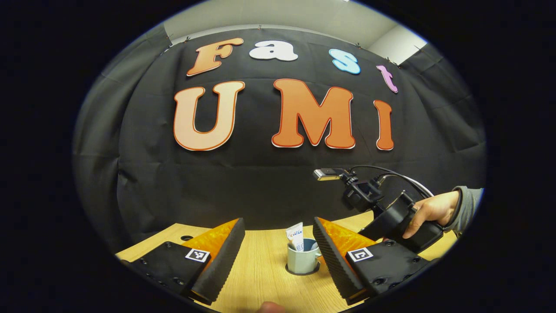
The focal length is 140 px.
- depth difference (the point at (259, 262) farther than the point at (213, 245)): 23.1 centimeters
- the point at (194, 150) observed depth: 46.5 centimeters
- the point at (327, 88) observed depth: 53.8 centimeters
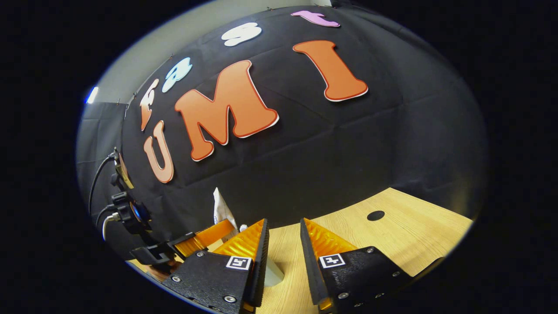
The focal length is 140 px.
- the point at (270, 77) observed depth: 37.5 centimeters
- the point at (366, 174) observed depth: 39.6 centimeters
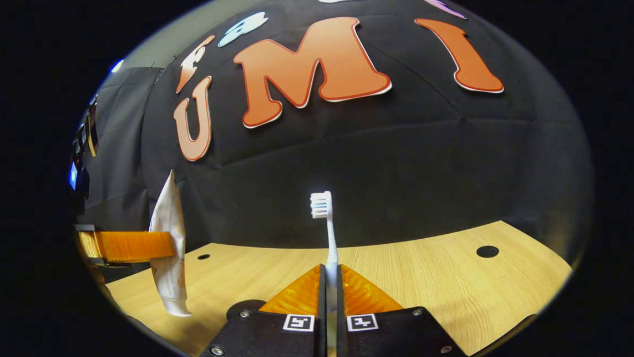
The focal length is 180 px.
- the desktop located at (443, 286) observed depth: 17.6 centimeters
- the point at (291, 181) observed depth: 43.1 centimeters
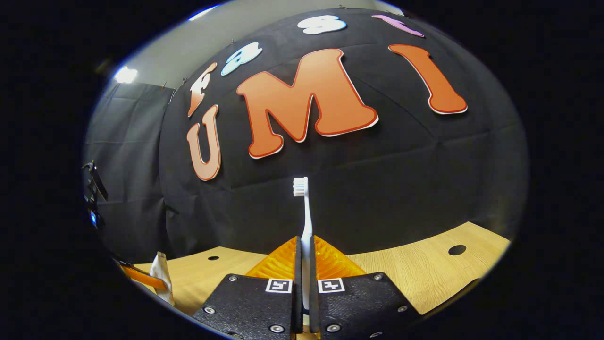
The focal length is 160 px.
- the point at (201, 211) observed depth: 56.7 centimeters
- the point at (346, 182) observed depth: 35.3 centimeters
